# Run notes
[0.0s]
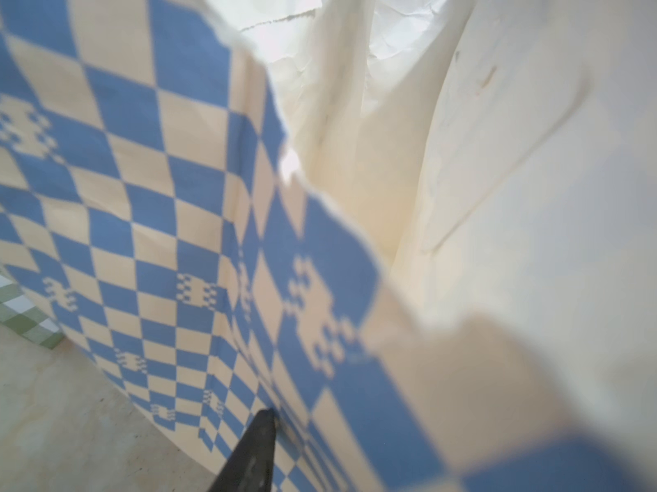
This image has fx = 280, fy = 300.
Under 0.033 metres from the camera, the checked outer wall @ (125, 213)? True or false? False
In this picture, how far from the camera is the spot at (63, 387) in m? 0.227 metres
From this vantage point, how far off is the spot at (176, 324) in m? 0.095 metres
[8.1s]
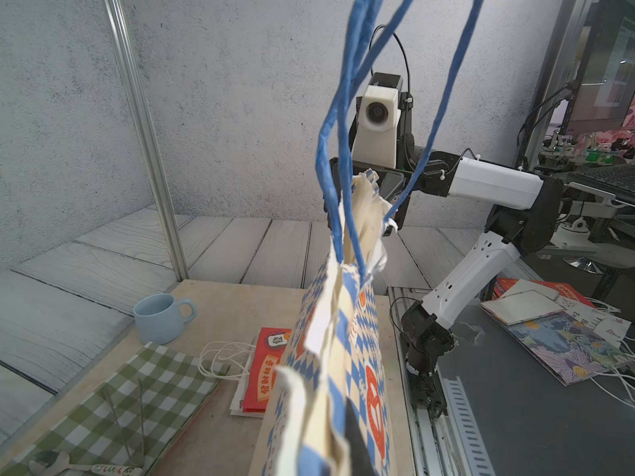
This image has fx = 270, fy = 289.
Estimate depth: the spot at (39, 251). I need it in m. 0.549 metres
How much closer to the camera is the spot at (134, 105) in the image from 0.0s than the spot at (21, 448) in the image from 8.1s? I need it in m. 0.383 metres
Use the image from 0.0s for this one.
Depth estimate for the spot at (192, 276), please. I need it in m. 0.082 metres
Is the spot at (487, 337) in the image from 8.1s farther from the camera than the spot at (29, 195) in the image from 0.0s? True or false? True
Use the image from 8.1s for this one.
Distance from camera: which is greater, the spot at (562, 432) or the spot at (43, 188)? The spot at (43, 188)
